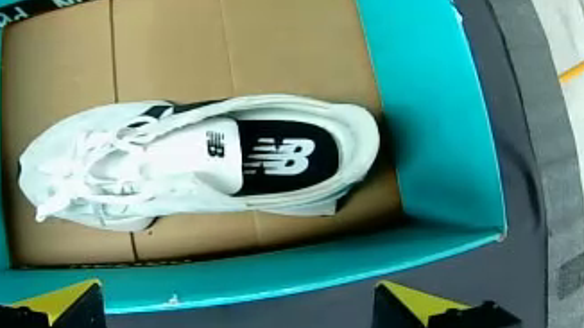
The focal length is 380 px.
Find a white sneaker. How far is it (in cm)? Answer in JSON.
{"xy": [115, 165], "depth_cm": 25.7}
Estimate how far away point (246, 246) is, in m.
0.328
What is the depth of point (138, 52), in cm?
35.5
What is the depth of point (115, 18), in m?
0.359
